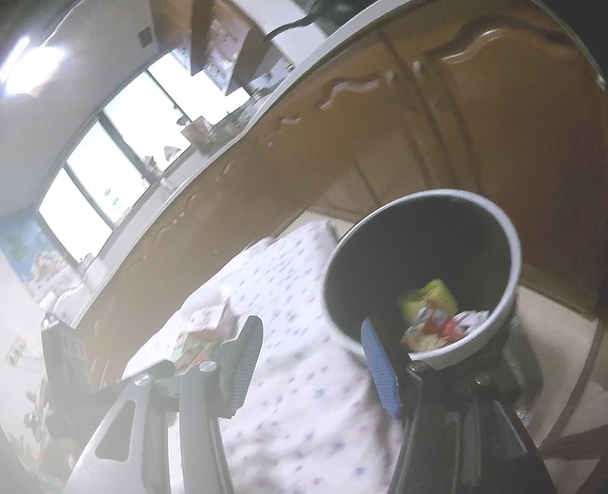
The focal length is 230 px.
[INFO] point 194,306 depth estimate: 384 millimetres
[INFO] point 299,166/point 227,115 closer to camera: point 299,166
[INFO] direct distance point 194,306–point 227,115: 1868 millimetres
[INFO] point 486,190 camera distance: 393 millimetres
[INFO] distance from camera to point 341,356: 202 millimetres
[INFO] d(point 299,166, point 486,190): 943 millimetres
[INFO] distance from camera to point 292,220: 1747 millimetres
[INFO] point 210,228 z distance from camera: 1526 millimetres
